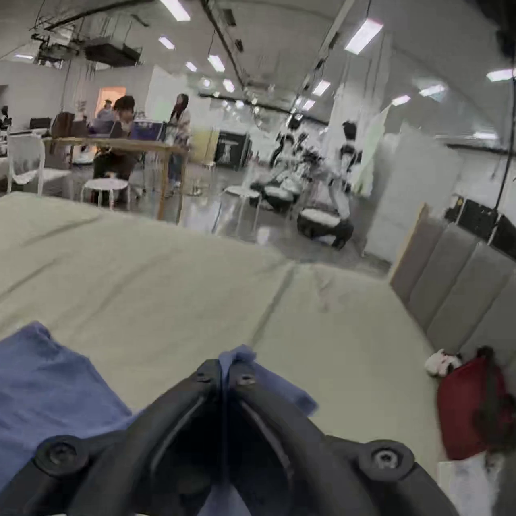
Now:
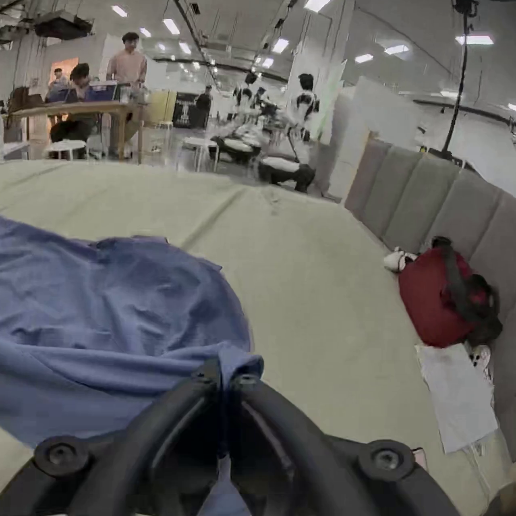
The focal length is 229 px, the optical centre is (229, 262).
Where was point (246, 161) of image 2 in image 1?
[286, 210]
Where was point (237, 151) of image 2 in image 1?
[278, 199]
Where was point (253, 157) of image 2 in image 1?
[292, 206]
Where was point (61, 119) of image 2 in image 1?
[104, 151]
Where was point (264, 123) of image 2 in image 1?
[304, 170]
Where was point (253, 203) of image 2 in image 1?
[303, 294]
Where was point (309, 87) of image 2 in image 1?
[353, 136]
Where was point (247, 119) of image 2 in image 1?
[288, 166]
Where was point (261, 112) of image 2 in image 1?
[302, 160]
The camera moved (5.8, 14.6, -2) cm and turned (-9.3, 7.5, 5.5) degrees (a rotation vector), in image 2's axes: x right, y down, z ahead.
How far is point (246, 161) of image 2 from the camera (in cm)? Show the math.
In image 1: (286, 210)
Lens distortion: too large to triangulate
Depth by eye ≈ 341.8 cm
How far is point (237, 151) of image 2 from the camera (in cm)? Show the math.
In image 1: (278, 199)
Lens distortion: too large to triangulate
Depth by eye ≈ 330.8 cm
